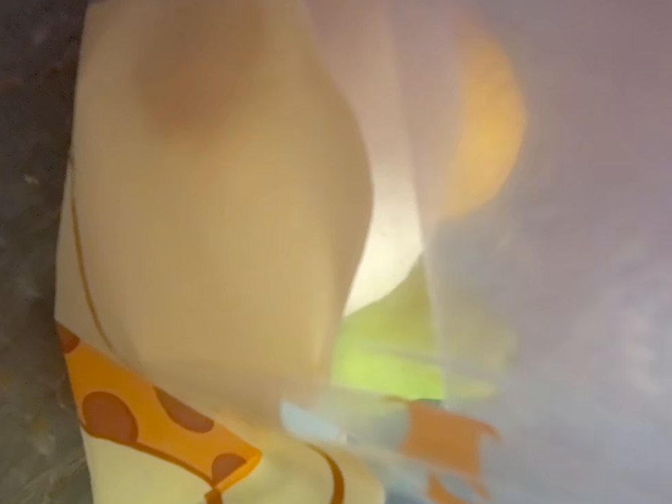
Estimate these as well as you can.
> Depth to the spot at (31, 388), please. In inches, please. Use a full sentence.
The spot at (31, 388) sits 4.3 inches from the camera.
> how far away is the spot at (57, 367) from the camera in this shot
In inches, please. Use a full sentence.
Looking through the camera, the spot at (57, 367) is about 4.5 inches away.
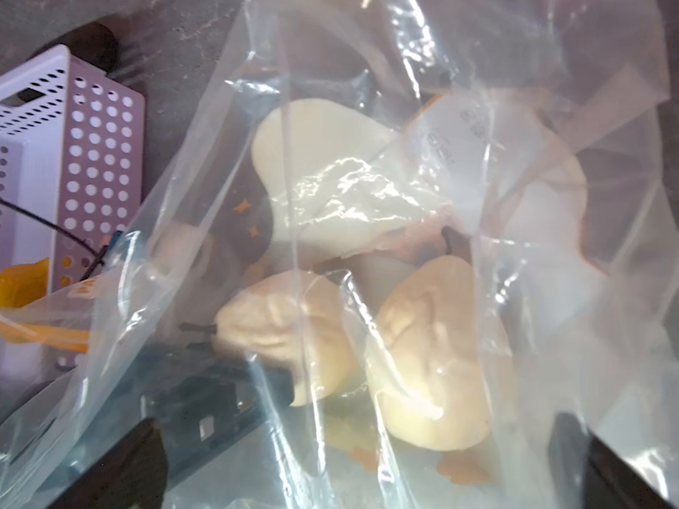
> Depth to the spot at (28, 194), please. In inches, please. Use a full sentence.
The spot at (28, 194) sits 20.4 inches from the camera.
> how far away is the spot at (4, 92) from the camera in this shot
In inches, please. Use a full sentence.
Looking through the camera, the spot at (4, 92) is about 16.4 inches away.
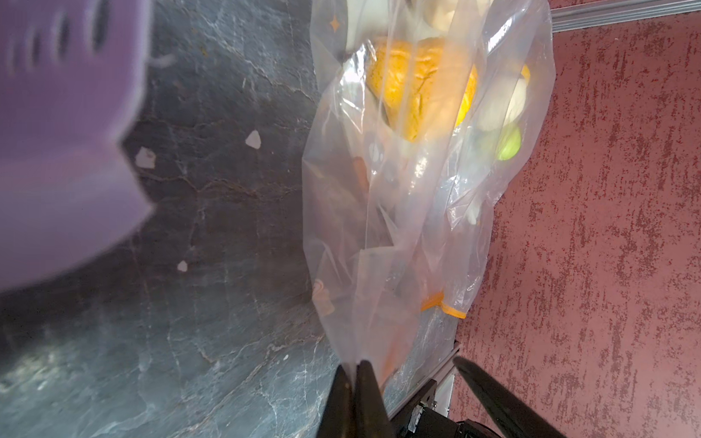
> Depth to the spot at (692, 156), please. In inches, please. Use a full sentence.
The spot at (692, 156) sits 20.5 inches from the camera.
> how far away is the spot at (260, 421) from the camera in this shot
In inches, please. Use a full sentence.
Looking through the camera, the spot at (260, 421) is about 7.0 inches away.
